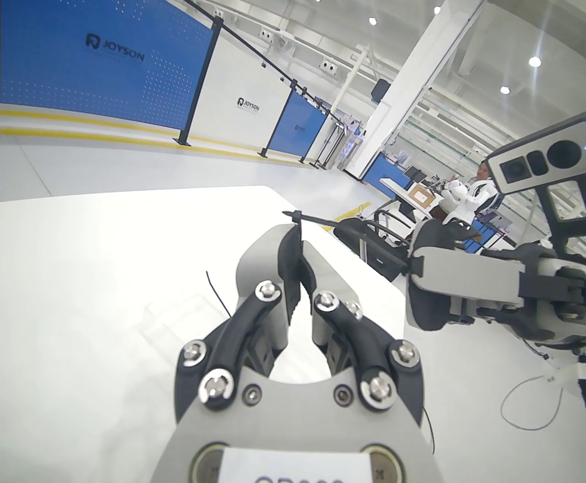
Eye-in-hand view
Q1. Tell me the distance from the viewpoint to pixel column 162, row 50. Answer in feet.
A1. 5.3 feet

Q2. Looking at this photo, what's the depth of pixel column 92, row 108, in feet?
A2. 5.0 feet

Q3. Kindly provide the distance between pixel column 419, row 286 and pixel column 472, row 41. Answer in feet.
A3. 19.0 feet

Q4. Distance from pixel column 357, row 174 to pixel column 247, row 166, in feet?
A4. 10.3 feet

Q5. What's the depth of pixel column 472, row 41 in this frame, in feet?
A5. 11.4 feet

